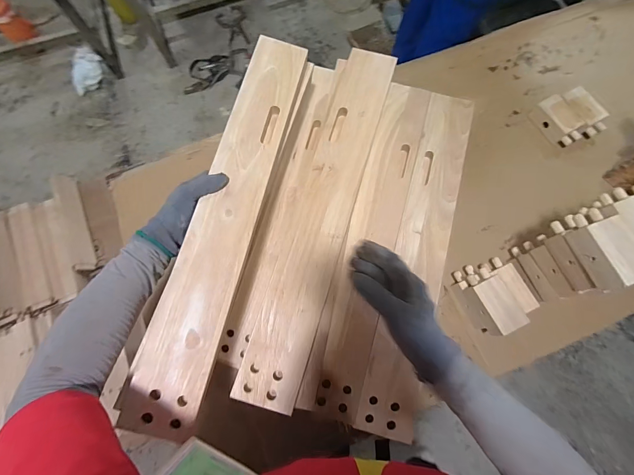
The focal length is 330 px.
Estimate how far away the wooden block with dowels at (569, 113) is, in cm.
65.6
